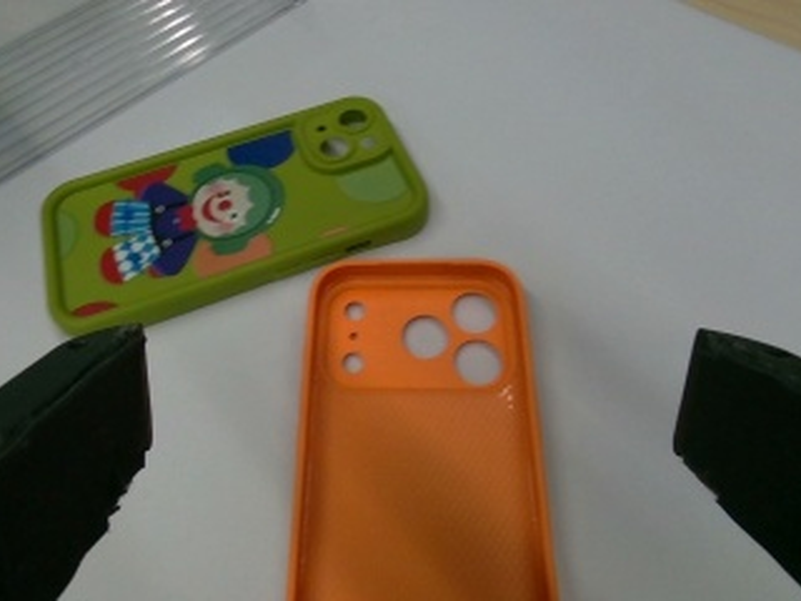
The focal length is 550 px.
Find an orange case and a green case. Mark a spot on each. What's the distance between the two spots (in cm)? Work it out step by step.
Orange case: at (421, 517), depth ~ 16.7 cm
Green case: at (193, 224), depth ~ 21.7 cm
Difference across the image ~ 12.9 cm
Depth difference = 21.7 - 16.7 = 5.0 cm
Distance = sqrt(difference across the image**2 + depth difference**2) = sqrt(12.9**2 + 5.0**2) = 13.8 cm
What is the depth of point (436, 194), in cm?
22.9
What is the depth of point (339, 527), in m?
0.17
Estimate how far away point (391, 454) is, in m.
0.18
